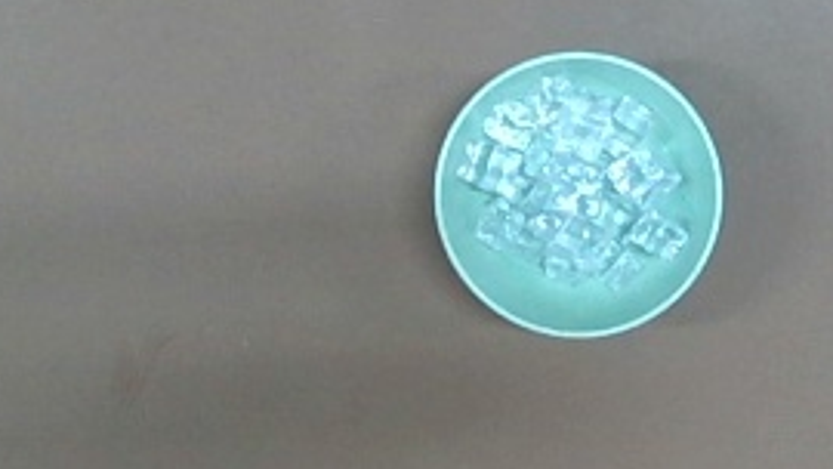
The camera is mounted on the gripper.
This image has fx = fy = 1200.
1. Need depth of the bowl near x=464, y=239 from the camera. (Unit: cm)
58.1
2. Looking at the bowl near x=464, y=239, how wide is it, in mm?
138
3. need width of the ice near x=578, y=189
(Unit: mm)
100
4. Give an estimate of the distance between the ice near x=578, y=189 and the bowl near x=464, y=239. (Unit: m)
0.060
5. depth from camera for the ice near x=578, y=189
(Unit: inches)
23.0
